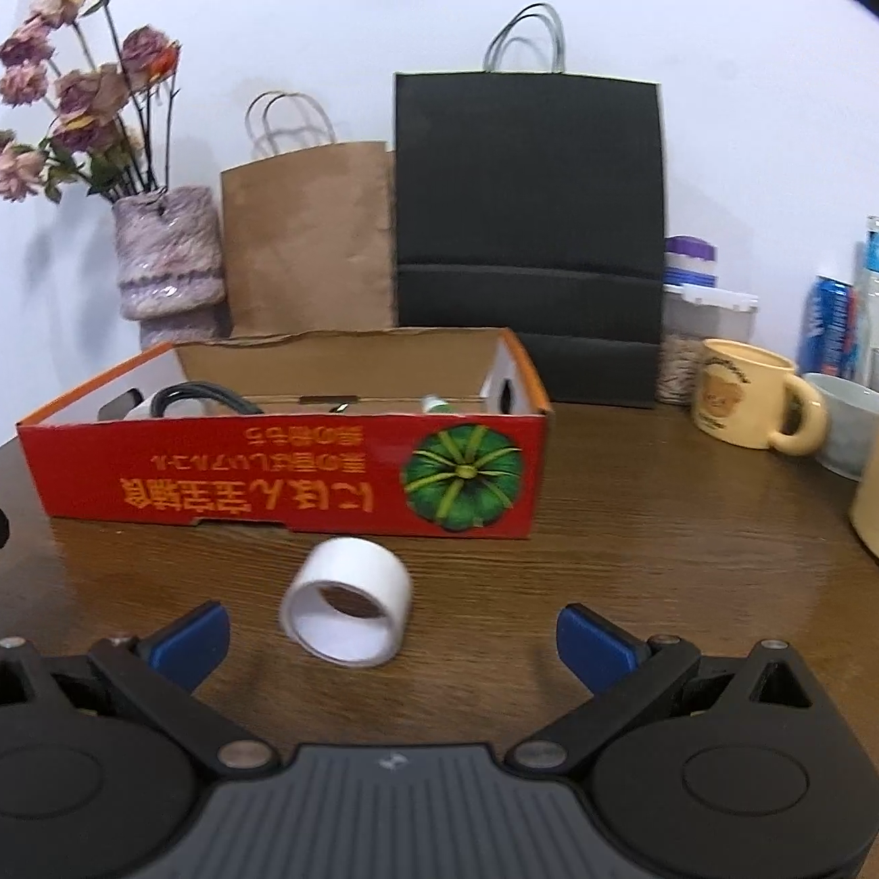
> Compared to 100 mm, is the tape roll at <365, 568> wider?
Nope.
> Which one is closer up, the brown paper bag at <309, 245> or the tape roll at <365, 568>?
The tape roll.
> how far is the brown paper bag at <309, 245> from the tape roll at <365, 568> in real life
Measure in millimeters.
432 mm.
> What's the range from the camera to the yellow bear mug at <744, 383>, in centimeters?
34.0 cm.
